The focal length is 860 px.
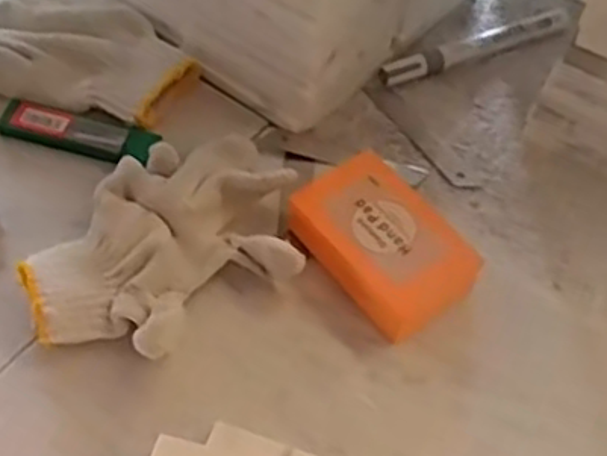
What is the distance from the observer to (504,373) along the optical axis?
17.50 inches

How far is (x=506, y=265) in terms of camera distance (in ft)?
1.610

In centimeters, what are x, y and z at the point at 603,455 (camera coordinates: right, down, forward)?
(14.5, 11.0, 42.1)

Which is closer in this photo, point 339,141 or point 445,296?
point 445,296

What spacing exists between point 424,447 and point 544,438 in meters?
0.059

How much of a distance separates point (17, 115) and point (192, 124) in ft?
0.351

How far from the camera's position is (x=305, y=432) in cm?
42.2

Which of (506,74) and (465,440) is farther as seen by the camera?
(506,74)

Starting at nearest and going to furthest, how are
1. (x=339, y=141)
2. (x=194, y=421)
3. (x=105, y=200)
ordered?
(x=194, y=421)
(x=105, y=200)
(x=339, y=141)

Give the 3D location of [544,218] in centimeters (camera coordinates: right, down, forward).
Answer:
(14.3, -0.5, 51.5)

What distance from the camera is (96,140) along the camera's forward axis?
513 mm

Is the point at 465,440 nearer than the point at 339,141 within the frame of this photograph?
Yes

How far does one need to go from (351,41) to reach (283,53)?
0.156ft

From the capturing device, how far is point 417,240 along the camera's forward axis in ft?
1.487

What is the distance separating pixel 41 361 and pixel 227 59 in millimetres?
214

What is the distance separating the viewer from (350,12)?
1.625ft

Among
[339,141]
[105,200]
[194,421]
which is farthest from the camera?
[339,141]

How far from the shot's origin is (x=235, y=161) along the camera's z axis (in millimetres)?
499

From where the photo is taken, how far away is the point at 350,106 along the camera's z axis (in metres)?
0.563

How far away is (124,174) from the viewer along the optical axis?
486mm

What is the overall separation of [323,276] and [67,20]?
25.2 centimetres

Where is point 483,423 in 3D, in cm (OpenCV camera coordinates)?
(8.9, 9.7, 42.9)

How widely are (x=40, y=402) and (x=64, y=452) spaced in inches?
1.24
